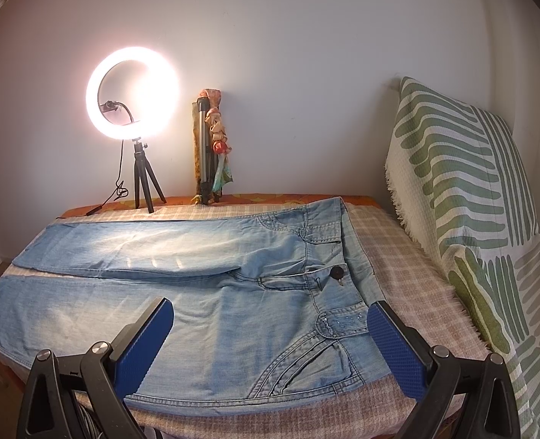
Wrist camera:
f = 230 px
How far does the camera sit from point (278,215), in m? 0.567 m
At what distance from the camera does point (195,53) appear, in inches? 20.1 in
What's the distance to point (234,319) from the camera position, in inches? 12.6 in
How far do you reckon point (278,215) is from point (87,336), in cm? 48.6 cm
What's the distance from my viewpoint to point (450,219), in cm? 40.1 cm
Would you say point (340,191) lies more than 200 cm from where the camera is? no
